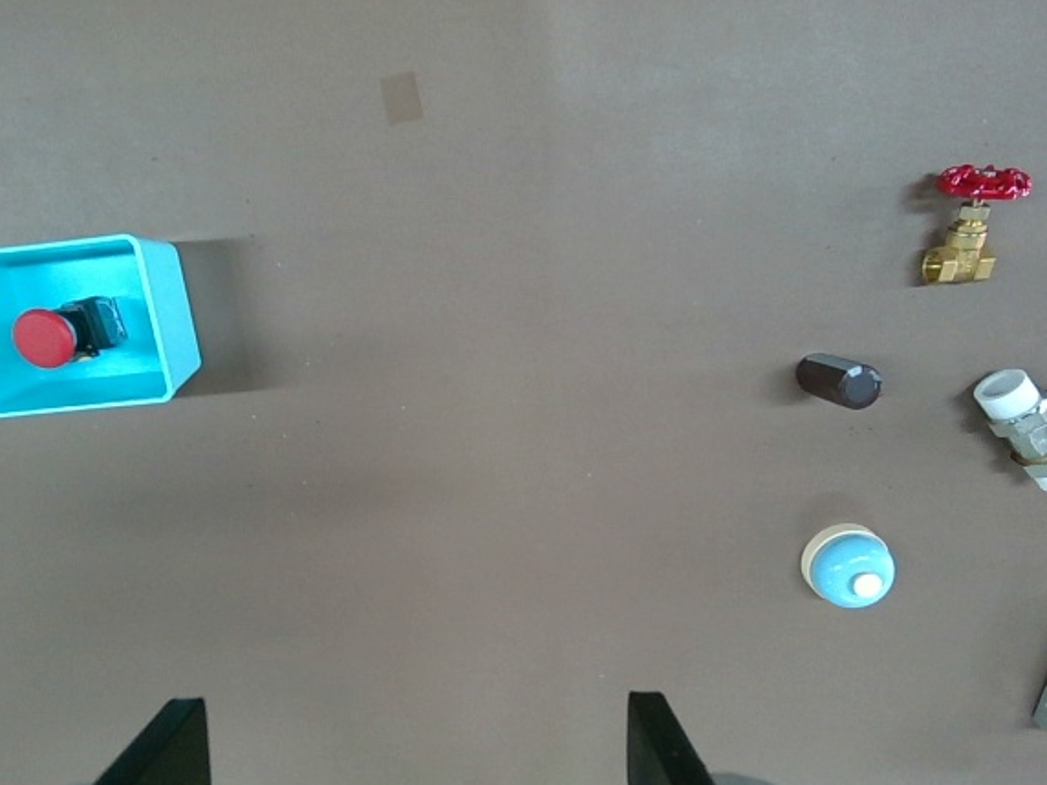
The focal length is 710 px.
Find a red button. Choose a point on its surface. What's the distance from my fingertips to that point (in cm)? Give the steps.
Where the fingertips would meet: at (422, 711), depth ≈ 16.4 cm
Red button: at (44, 335), depth ≈ 44.9 cm
Ahead = object depth − fingertip depth = 44.9 − 16.4 = 28.5 cm
Right of the fingertips ≈ -25.9 cm
Down from the fingertips ≈ -13.1 cm
Distance = √(ahead² + right² + down²) = √(28.5² + (-25.9)² + (-13.1)²) = 40.7 cm
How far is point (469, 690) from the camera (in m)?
0.612
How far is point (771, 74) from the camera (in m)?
0.458
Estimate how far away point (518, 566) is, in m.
0.574
